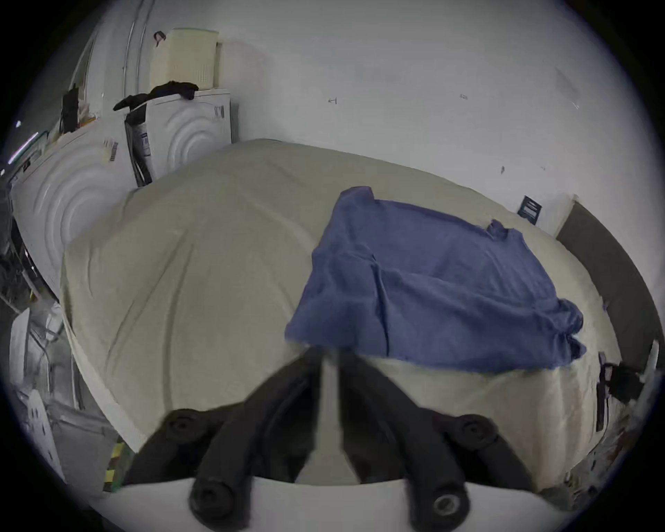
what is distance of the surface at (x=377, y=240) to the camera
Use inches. 12.0 inches
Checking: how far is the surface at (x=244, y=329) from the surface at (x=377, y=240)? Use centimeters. 22.8 centimeters
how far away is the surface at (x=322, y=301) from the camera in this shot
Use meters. 0.209 meters
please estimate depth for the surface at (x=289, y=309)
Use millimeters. 214 millimeters
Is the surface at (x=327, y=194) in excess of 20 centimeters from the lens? yes
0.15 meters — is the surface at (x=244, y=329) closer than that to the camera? no
